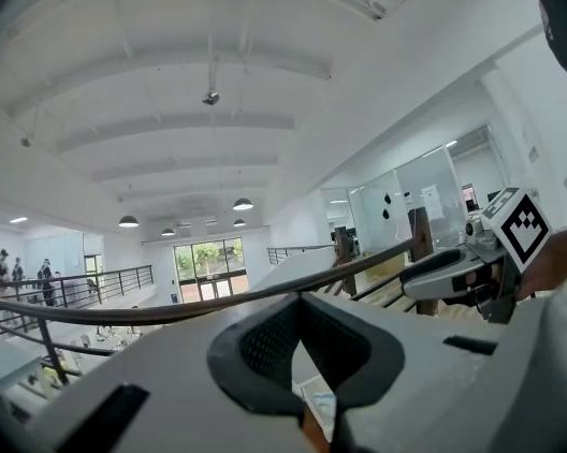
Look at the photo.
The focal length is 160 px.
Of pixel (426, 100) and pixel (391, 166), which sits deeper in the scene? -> Pixel (391, 166)
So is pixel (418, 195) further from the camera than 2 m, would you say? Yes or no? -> Yes
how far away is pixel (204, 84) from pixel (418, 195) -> Approx. 4.78 m
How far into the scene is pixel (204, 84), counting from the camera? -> Approx. 2.01 m
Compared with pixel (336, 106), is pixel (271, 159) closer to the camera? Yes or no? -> No
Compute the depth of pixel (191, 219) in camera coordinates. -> Approx. 6.47 m
